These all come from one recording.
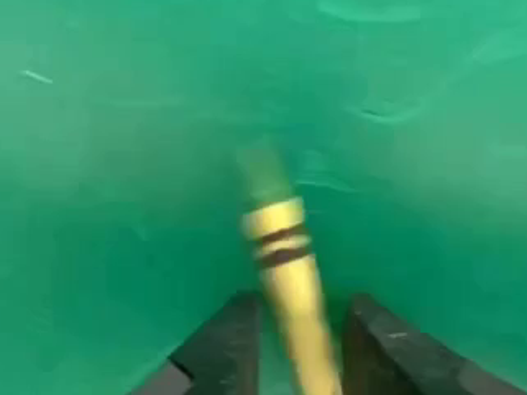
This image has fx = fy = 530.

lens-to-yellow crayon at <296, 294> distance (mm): 103
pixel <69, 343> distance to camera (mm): 113
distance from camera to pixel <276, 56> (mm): 106
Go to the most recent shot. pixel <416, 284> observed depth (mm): 107
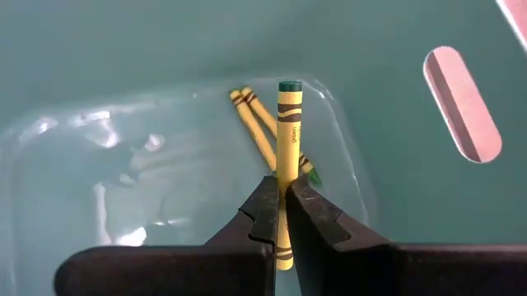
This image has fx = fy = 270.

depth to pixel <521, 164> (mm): 110
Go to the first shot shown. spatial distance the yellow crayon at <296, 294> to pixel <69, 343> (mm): 51
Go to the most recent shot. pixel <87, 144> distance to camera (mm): 177
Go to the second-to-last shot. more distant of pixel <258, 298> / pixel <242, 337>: pixel <258, 298>
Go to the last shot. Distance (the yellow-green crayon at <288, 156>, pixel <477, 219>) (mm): 104
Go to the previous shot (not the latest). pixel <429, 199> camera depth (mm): 106
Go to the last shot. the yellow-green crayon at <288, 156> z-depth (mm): 96
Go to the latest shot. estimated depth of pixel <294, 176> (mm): 99
